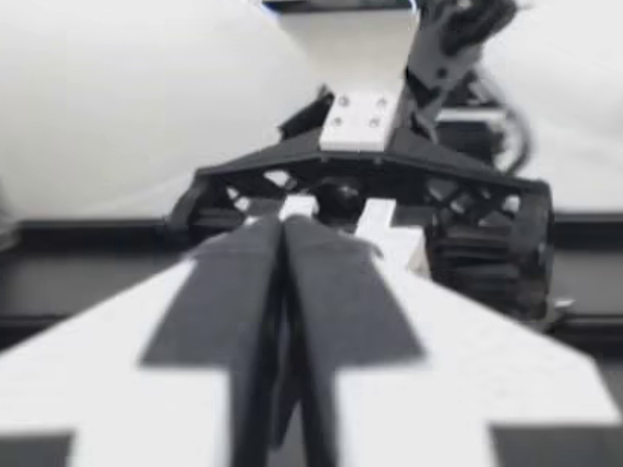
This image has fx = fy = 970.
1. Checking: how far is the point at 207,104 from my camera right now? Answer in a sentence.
The camera's distance to the point at 207,104 comes out to 0.770 m.
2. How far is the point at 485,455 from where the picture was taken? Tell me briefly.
The point at 485,455 sits 0.061 m from the camera.
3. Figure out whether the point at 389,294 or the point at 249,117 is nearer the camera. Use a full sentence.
In the depth comparison of the point at 249,117 and the point at 389,294, the closer one is the point at 389,294.
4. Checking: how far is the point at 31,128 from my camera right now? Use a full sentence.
The range from the camera to the point at 31,128 is 0.761 m.
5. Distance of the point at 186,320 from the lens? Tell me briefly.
The depth of the point at 186,320 is 0.081 m.
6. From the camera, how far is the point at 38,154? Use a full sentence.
Measured from the camera, the point at 38,154 is 0.770 m away.
